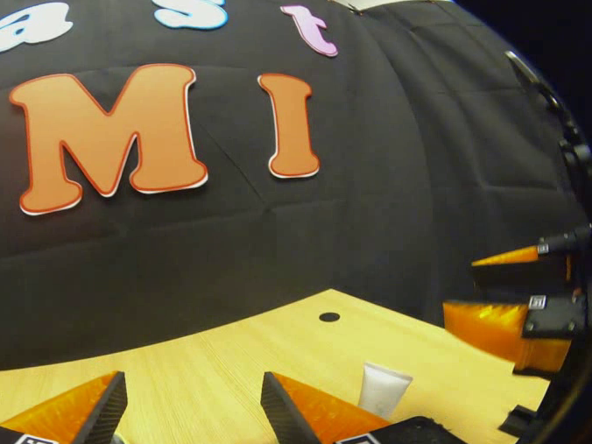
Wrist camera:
Measured from the camera, the spot at pixel (361, 267) is 0.961 m away.
The spot at pixel (95, 312) sits 0.457 m from the camera.
Between the spot at pixel (169, 394) and the spot at pixel (307, 83), the distance is 0.955 m.
The distance from the spot at pixel (292, 403) to the spot at pixel (19, 420) is 0.115 m.
From the spot at pixel (361, 267) to the spot at pixel (343, 395) it is 0.589 m.
The spot at pixel (343, 395) sits 0.407 m from the camera.
Out of the spot at pixel (307, 83) and the spot at pixel (19, 420), closest to the camera is the spot at pixel (19, 420).
